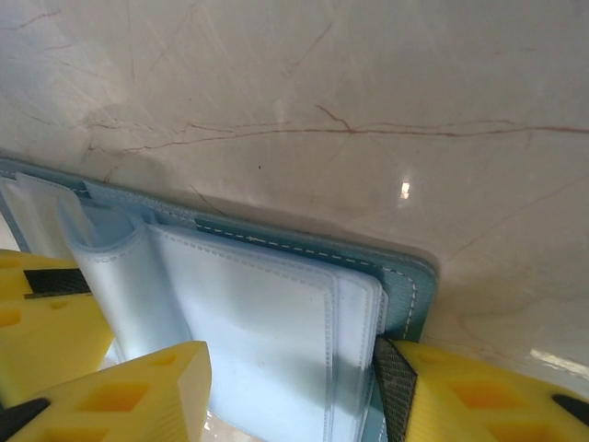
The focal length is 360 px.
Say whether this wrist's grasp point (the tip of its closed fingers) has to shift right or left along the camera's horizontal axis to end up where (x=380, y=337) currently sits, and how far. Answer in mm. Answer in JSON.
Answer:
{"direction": "right", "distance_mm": 21}

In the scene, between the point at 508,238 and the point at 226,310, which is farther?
the point at 226,310

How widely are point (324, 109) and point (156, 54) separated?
0.038 meters

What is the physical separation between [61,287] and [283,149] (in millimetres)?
98

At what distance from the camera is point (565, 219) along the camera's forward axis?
2.31 inches

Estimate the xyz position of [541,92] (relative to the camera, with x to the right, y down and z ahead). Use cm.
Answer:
(3.6, -1.8, 5.1)

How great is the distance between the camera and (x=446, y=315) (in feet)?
0.263

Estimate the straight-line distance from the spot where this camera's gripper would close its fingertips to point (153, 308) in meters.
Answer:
0.044

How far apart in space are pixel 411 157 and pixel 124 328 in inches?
3.60

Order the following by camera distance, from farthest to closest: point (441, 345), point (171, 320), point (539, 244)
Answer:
point (171, 320) → point (441, 345) → point (539, 244)

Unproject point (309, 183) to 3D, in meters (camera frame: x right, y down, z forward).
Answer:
(0.004, -0.008, 0.076)

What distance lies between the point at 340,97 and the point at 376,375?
7.0cm

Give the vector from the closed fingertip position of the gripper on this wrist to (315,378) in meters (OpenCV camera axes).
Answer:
(0.005, 0.008, 0.006)

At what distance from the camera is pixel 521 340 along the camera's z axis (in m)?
0.076

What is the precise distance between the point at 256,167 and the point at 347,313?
0.126 feet

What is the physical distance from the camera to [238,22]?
0.064 m

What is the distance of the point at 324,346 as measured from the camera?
8.9cm

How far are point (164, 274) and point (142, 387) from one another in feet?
0.130

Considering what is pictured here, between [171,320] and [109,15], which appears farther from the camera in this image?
[171,320]

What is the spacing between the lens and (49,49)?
0.087 metres

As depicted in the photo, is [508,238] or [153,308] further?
[153,308]

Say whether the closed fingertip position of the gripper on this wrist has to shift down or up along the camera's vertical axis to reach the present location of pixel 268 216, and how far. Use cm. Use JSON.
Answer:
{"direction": "up", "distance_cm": 3.6}

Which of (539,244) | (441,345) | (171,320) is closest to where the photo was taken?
(539,244)

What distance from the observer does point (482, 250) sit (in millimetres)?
68

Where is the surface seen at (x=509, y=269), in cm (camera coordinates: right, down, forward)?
(4.1, 0.9, 6.8)

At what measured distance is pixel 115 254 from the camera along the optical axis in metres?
0.091

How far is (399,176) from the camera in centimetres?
6.7
